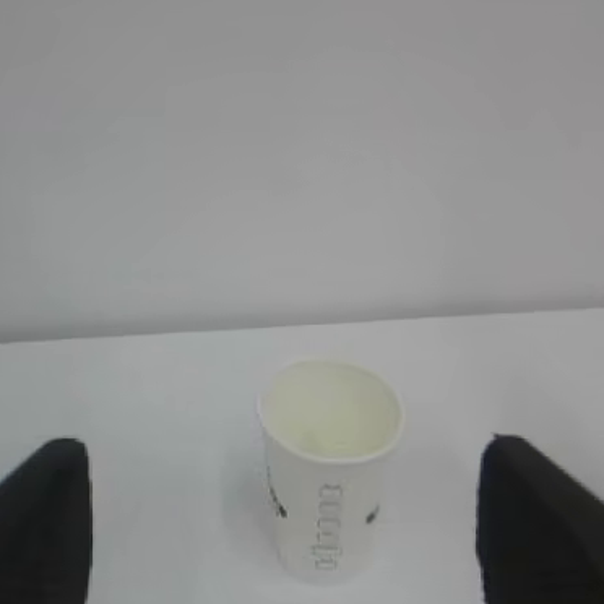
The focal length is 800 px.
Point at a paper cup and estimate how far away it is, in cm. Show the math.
Location: (328, 414)
Opposite edges: (331, 362), (331, 582)
Span in pixels = 582 - 362 = 220 px
Real span ≈ 13.2 cm
Distance from the camera = focal length * real span / span in pixels = 800 * 13.2 / 220 = 48.0 cm
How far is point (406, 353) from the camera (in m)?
0.688
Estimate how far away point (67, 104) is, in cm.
60.3
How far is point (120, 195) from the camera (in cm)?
65.3
